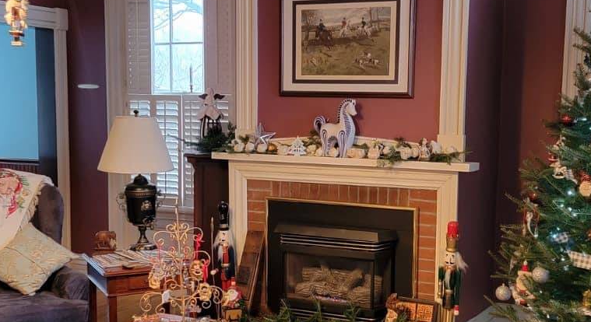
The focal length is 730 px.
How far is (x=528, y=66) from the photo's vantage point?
14.3 ft

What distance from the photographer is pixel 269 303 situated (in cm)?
432

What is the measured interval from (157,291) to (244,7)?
1876 mm

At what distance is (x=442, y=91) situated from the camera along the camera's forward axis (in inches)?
151

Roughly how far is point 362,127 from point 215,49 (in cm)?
174

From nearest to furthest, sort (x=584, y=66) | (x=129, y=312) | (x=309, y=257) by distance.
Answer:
1. (x=584, y=66)
2. (x=309, y=257)
3. (x=129, y=312)

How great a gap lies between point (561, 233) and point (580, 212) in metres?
0.17

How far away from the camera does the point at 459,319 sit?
13.2 ft

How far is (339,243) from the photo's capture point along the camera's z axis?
13.2ft

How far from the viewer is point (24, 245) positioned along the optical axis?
4.14m

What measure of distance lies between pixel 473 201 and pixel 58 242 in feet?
7.88

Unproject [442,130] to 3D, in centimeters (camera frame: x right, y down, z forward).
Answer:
(78, -16, 385)

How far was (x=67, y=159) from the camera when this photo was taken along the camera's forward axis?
603 centimetres

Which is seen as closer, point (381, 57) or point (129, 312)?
point (381, 57)

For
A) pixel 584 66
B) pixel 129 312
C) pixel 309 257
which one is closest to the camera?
pixel 584 66

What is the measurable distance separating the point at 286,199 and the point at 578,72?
1756mm

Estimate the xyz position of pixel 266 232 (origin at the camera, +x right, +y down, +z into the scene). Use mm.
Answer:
(-167, 427, 4338)

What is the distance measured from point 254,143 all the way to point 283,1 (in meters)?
0.83

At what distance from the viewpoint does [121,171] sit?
14.2ft

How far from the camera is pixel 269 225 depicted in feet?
14.2

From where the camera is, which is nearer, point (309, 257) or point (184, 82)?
point (309, 257)

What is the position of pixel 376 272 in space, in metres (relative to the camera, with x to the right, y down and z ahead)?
(0.45, 0.62, 4.02)
